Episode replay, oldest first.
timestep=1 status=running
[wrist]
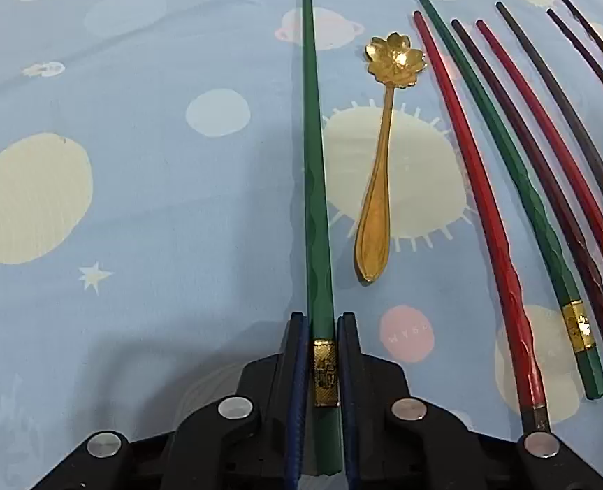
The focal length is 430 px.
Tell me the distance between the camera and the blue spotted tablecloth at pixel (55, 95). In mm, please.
Looking through the camera, the blue spotted tablecloth at pixel (55, 95) is about 152 mm away.
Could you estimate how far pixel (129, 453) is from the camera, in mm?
Along the camera's viewing axis, pixel (129, 453) is 66 mm out.
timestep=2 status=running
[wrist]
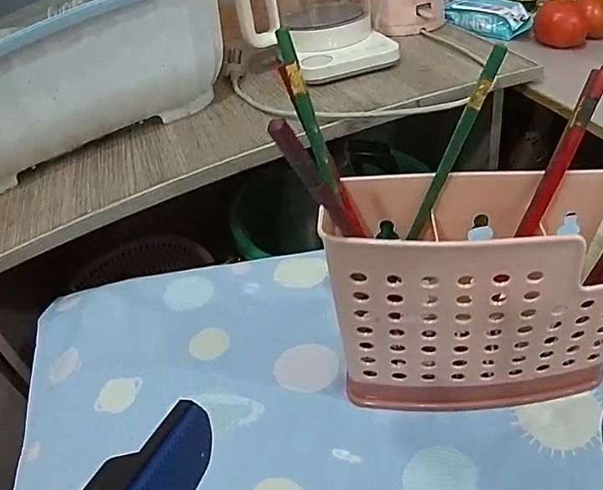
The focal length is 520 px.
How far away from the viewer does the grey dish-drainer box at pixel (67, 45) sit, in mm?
The grey dish-drainer box at pixel (67, 45) has a depth from the camera of 476 mm.
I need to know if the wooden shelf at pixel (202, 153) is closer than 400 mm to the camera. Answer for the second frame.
nope
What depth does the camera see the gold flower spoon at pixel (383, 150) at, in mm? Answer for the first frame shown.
The distance from the camera to the gold flower spoon at pixel (383, 150) is 162 mm.
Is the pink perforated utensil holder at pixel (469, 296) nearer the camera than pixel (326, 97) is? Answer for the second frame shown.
yep
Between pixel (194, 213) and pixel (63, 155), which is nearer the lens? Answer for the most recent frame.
When pixel (63, 155) and pixel (194, 213) are compared by distance to the camera, the closer is pixel (63, 155).
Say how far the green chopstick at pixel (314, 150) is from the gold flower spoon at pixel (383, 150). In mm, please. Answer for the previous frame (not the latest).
From the green chopstick at pixel (314, 150) to the gold flower spoon at pixel (383, 150) it is 28 mm.
